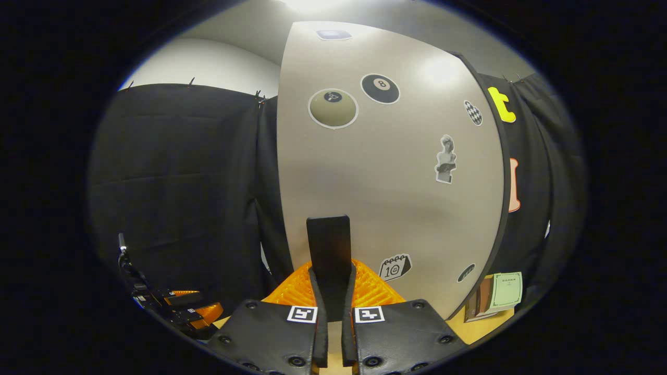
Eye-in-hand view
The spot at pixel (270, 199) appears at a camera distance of 118.3 centimeters.
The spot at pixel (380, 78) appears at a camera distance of 13.8 centimeters.
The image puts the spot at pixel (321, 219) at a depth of 11.7 centimeters.
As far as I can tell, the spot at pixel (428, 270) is 15.4 centimeters from the camera.
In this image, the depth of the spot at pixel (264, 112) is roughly 115.9 centimeters.
